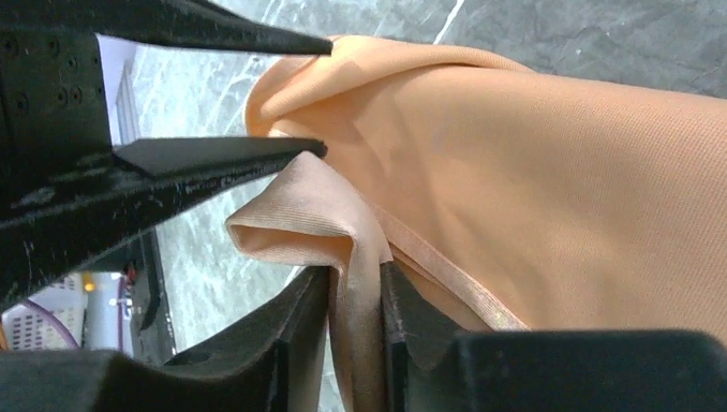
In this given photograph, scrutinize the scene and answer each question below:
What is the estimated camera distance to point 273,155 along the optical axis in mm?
149

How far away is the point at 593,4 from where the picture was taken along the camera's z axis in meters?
0.123

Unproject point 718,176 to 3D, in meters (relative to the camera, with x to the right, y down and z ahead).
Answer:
(0.069, -0.006, 0.088)

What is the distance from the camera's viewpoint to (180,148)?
151 millimetres

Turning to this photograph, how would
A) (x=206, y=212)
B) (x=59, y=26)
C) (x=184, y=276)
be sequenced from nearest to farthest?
(x=59, y=26) < (x=206, y=212) < (x=184, y=276)

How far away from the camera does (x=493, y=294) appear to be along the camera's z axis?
131 mm

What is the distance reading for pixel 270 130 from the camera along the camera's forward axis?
0.197m

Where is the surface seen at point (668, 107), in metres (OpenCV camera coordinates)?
(0.065, -0.021, 0.097)

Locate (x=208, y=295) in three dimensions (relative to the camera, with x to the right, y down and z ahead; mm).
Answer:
(-115, 66, 346)

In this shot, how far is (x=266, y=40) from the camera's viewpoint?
0.443 feet

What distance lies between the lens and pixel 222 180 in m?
0.140

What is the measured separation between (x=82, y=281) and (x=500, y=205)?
2.704ft

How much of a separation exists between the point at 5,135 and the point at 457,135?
4.79 inches

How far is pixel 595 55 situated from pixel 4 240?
0.485 feet

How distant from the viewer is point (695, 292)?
9.0 cm

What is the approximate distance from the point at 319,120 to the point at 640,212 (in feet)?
0.395

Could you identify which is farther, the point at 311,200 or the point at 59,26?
the point at 311,200

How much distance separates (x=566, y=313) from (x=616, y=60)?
0.214 feet

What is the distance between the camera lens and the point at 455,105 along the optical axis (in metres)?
0.139

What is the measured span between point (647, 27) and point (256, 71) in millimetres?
237

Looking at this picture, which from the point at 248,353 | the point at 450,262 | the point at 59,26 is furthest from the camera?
the point at 450,262

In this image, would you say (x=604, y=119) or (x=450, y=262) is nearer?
(x=604, y=119)

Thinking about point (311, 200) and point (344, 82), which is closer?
point (311, 200)
